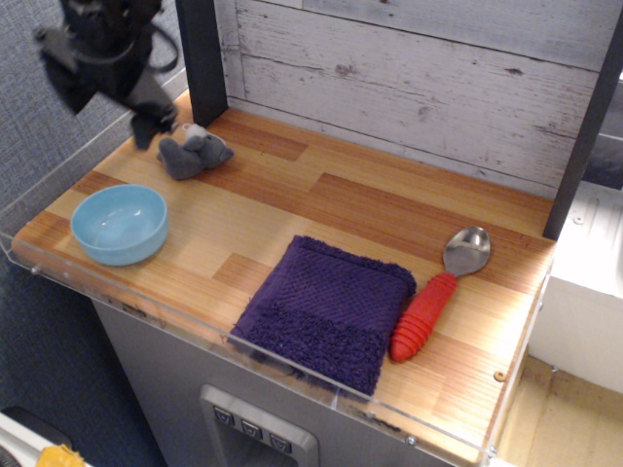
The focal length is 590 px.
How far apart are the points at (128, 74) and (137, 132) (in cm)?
4.4
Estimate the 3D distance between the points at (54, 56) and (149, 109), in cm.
7.4
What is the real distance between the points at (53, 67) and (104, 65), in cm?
6.5
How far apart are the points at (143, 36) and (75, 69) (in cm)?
5.1
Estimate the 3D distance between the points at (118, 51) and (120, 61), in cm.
1.7
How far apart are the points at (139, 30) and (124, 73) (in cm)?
4.5
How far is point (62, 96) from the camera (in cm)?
42.0
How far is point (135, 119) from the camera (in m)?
0.40
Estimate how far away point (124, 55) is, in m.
0.34
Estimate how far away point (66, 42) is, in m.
0.34
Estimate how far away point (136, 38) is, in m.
0.36
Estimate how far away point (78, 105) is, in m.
0.44
